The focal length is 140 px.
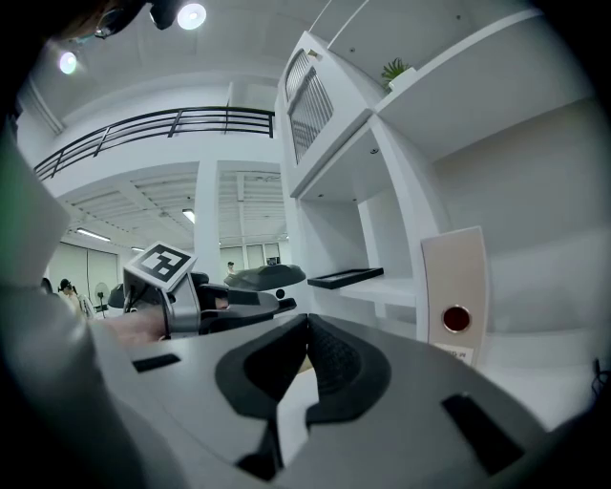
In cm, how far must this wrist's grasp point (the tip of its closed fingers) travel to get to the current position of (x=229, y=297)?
9.5

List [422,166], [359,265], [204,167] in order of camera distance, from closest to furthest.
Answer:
[422,166]
[359,265]
[204,167]

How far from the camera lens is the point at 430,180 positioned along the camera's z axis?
0.198 m

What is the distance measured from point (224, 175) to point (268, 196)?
109.7cm

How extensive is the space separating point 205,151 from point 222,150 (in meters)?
0.215

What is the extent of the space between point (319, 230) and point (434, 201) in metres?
0.278

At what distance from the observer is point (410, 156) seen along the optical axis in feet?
0.566

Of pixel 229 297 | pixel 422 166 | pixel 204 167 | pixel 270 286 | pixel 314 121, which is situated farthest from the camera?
pixel 204 167

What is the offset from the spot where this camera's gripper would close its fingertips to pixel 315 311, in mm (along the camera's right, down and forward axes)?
(25, 127, 250)

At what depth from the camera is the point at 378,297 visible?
187mm

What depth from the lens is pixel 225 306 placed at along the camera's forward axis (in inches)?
5.66

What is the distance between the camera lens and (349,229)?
1.478 ft

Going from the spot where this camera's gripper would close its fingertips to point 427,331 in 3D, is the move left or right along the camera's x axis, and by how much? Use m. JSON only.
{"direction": "right", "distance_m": 0.135}

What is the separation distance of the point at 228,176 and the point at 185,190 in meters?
0.980

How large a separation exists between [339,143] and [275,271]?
722 mm

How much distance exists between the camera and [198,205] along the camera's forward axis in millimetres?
1273

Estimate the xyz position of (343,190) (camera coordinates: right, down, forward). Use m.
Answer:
(0.092, -0.140, 0.367)

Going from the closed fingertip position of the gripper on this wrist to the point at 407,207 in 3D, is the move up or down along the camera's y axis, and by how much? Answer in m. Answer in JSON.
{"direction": "up", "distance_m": 0.092}

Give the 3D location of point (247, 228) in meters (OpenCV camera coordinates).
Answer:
(-1.688, -0.395, 3.823)

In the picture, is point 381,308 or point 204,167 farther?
point 204,167

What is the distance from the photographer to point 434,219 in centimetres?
16.8

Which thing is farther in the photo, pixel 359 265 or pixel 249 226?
pixel 249 226

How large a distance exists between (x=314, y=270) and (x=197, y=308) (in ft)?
0.964

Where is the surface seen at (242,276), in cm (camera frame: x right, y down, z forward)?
(-37.9, 19.1, 77.0)

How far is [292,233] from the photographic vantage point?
1468 millimetres

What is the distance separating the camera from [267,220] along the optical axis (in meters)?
3.883

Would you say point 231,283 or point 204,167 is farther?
point 204,167
